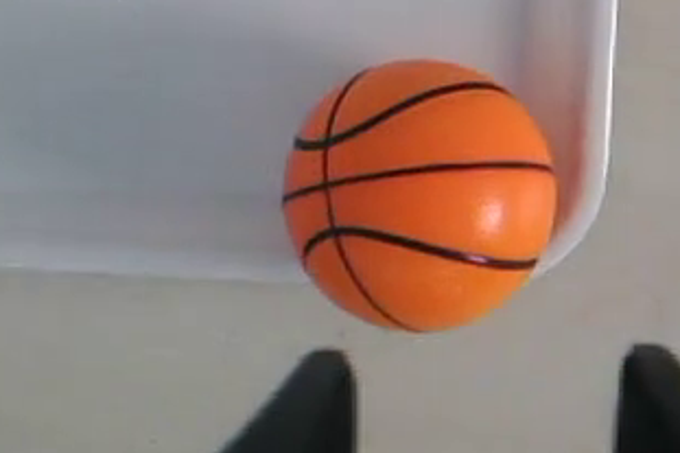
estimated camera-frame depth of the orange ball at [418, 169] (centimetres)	21.2
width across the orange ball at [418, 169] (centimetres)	5.6
